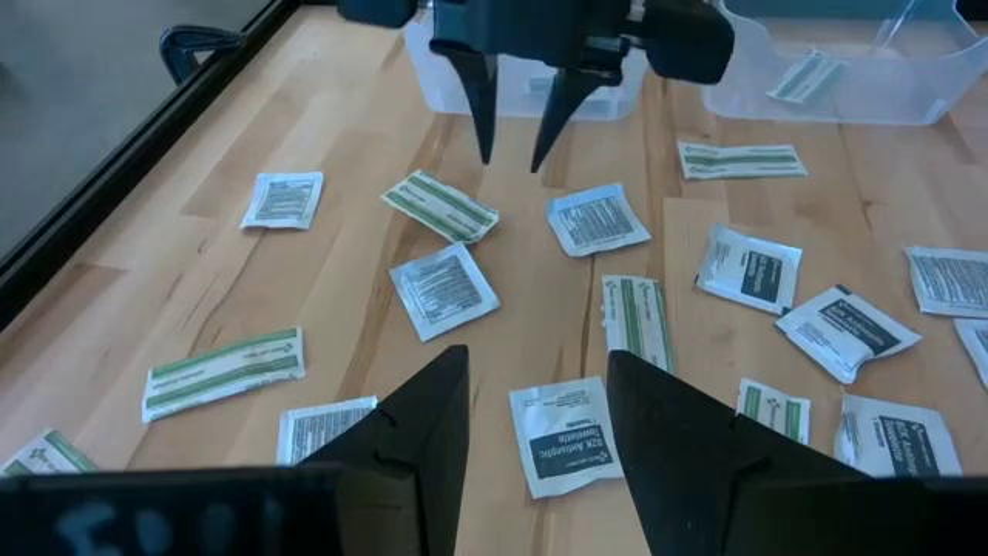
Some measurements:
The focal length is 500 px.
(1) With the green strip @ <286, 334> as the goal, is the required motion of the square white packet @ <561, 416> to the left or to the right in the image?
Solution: left
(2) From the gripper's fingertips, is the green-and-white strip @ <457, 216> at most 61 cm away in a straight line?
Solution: yes
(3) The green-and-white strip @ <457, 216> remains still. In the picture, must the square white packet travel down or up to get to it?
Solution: up
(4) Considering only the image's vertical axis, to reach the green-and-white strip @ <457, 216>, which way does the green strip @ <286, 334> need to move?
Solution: up
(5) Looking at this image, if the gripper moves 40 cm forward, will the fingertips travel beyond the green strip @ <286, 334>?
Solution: yes
